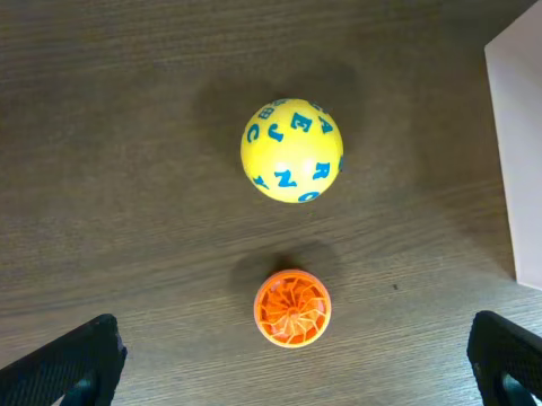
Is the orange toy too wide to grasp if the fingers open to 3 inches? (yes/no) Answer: No
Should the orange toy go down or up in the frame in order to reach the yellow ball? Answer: up
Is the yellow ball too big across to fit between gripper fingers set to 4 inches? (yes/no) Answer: No
